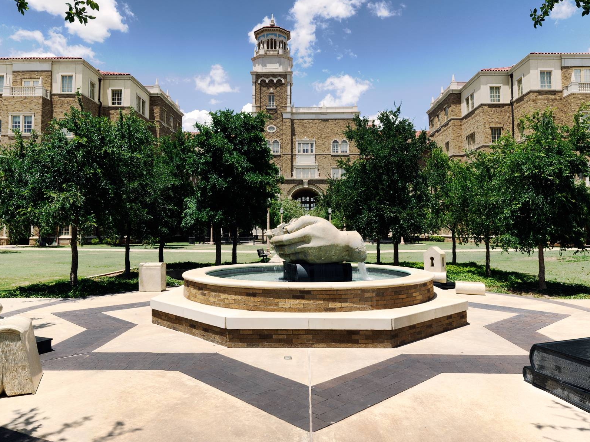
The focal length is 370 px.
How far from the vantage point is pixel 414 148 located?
19113mm

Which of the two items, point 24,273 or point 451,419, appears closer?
point 451,419

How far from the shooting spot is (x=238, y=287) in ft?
24.5

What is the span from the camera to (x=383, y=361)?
601cm

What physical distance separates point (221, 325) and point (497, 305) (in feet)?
28.5

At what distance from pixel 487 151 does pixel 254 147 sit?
3770 cm

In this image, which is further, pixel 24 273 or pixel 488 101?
pixel 488 101

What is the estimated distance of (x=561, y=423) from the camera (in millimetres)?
4055

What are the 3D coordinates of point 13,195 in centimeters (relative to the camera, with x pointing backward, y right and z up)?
(-1274, -959, 88)

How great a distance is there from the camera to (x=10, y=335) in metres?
4.94

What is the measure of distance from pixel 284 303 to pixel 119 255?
93.0 ft

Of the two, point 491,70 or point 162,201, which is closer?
point 162,201

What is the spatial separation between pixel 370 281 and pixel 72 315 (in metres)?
7.77

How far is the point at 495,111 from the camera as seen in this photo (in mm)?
46916

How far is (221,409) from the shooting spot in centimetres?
443

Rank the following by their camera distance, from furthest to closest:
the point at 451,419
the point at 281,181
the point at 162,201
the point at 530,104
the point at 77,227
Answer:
the point at 530,104
the point at 281,181
the point at 162,201
the point at 77,227
the point at 451,419

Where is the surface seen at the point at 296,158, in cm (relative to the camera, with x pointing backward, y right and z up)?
(-5978, 25, 1023)

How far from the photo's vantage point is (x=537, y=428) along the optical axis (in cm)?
394

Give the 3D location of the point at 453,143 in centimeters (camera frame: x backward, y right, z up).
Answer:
(-5374, 2357, 1157)

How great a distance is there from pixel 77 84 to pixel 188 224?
3926cm

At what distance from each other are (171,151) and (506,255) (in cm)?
2778

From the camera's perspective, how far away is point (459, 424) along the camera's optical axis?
4056 mm

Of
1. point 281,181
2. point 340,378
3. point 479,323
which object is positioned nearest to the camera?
point 340,378
